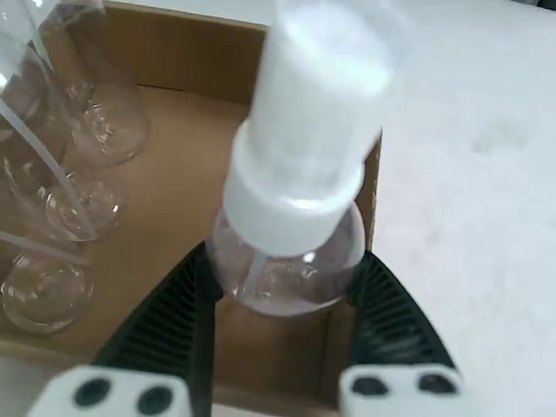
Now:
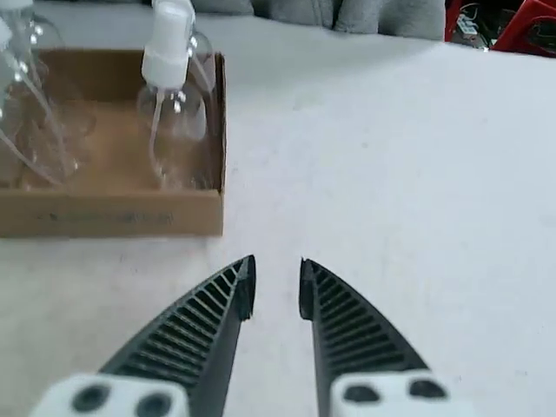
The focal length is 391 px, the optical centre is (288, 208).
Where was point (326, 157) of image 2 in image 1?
[496, 272]
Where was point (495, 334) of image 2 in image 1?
out of view
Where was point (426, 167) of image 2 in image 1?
out of view
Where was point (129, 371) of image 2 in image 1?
on the gripper
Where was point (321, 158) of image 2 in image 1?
[489, 273]
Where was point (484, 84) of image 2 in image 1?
out of view
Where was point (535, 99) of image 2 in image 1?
out of view
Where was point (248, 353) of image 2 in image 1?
out of view
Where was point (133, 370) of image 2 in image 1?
on the gripper
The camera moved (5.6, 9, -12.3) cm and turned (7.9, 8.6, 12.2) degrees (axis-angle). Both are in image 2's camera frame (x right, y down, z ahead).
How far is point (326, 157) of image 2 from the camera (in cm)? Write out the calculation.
Same point in image 1: (496, 272)
Lens distortion: small
Corrected for the turn = (496, 272) rotated by (-7.9, -8.6, -12.2) degrees = (444, 284)
Shift in y = 284 − 157 = 127 px
Pixels from centre = 284 − 208 = 76 px
Depth = (focal length × move down − pixels from centre × move ahead) / shift = (391 × 9 − 76 × (-12.3)) / 127 = (3519 − (-934.8)) / 127 = 4453.8 / 127 = 35.1 cm
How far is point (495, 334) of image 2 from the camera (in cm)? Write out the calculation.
Same point in image 1: out of view, so can't triangulate
Depth ≈ 27.5 cm
